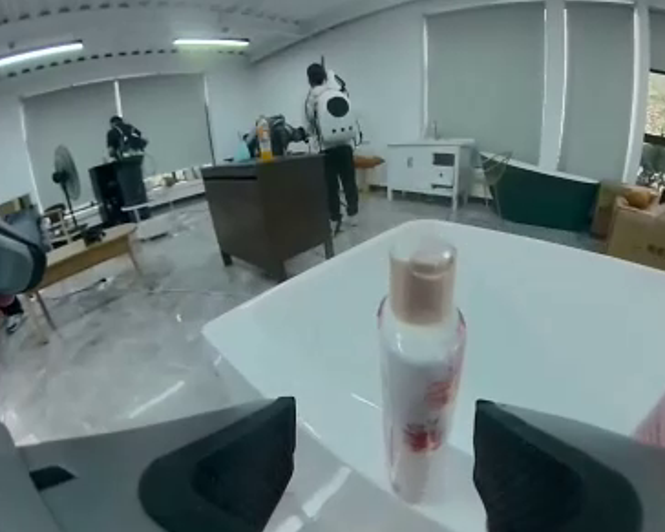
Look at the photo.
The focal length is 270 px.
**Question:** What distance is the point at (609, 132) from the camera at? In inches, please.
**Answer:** The camera is 75.4 in from the point at (609, 132).

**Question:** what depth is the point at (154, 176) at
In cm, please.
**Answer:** About 493.2 cm.

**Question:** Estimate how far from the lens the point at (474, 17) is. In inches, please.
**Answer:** 95.0 in from the camera.

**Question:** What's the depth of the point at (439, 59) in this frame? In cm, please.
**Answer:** Looks like 295.7 cm.

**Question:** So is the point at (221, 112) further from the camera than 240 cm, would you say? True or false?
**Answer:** True.

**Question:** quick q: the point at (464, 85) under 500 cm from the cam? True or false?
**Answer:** True.

